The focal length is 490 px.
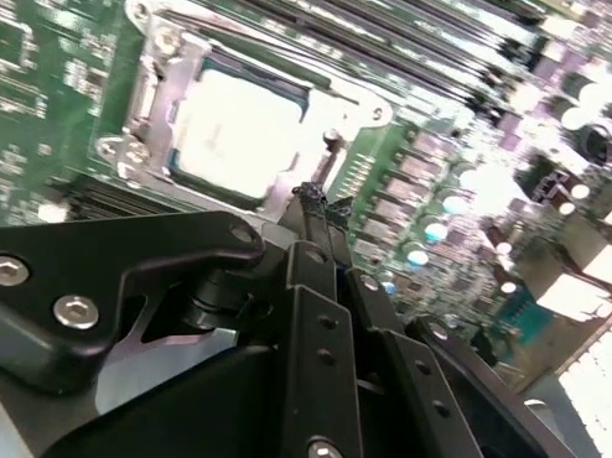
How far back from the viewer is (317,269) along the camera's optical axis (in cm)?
11.5

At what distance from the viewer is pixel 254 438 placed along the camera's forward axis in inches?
2.67

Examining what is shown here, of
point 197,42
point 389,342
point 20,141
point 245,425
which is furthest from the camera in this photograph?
point 20,141

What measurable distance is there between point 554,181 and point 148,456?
0.188m

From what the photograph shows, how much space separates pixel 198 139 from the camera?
19.0 centimetres

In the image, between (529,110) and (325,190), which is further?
(325,190)

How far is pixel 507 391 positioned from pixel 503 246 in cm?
11.7

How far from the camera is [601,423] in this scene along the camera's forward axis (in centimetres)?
18.7

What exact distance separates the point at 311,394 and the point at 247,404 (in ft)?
0.034

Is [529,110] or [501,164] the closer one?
[529,110]

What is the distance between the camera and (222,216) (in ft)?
0.376

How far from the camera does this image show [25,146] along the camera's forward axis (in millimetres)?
199

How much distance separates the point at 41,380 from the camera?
0.065 metres

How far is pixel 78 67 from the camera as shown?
7.21 inches

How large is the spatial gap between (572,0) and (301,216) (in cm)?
11.9

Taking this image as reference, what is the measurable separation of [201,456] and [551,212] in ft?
0.646

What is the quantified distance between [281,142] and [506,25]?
8.7 cm

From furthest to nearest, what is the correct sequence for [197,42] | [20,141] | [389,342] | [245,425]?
1. [20,141]
2. [197,42]
3. [389,342]
4. [245,425]

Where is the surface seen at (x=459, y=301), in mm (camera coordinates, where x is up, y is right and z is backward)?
(-35, 73, -240)

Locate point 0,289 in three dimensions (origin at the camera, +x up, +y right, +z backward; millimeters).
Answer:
(-8, -43, -65)

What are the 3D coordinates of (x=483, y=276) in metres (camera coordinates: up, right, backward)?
(-0.022, 0.082, -0.232)

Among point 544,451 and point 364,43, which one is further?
point 364,43

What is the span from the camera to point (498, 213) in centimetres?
21.5
